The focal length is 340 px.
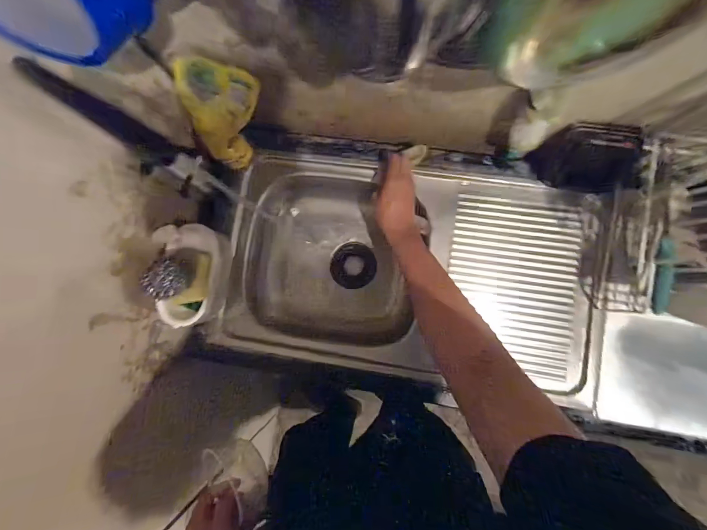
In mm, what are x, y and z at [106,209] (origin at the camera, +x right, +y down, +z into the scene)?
(-378, -85, 518)

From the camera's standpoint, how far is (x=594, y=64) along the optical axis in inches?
12.79

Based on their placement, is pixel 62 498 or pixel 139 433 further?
pixel 139 433

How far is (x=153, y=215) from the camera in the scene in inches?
23.81

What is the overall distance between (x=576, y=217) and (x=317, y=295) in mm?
551

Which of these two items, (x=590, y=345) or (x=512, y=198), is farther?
(x=512, y=198)

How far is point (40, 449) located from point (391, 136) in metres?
0.822

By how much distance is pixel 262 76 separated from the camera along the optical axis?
64.4 cm

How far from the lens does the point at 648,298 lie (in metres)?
0.511

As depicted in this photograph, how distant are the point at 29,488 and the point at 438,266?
735 mm

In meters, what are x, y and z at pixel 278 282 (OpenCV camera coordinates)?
(-0.169, 0.039, 0.762)

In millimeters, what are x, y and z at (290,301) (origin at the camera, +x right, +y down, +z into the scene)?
(-143, 82, 768)

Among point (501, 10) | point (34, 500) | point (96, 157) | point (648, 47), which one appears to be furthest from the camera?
point (34, 500)

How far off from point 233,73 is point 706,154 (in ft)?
2.518

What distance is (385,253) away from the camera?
78.4cm

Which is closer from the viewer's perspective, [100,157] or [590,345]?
[100,157]

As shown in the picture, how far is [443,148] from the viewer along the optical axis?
26.78 inches

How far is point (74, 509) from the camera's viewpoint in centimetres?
58.9

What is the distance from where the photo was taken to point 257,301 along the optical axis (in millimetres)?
737

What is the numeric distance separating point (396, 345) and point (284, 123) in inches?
20.03

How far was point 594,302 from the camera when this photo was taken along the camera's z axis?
0.626 meters

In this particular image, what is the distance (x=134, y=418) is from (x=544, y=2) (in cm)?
86.3

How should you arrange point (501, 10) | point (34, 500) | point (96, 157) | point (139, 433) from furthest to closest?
point (139, 433), point (34, 500), point (96, 157), point (501, 10)
